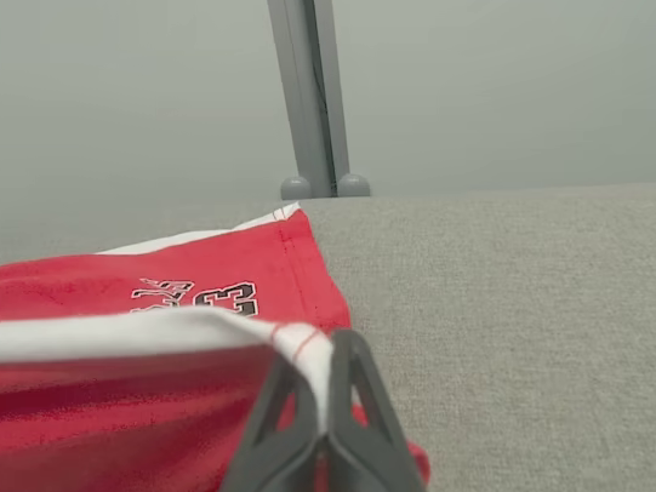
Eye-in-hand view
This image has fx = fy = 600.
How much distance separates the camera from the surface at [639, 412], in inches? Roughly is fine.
8
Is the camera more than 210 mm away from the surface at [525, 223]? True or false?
True
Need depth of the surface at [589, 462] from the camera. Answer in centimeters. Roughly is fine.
19
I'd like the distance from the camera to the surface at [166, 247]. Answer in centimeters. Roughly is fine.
33
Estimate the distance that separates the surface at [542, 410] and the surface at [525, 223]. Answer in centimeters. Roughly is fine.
15
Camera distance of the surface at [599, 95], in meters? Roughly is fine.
0.65
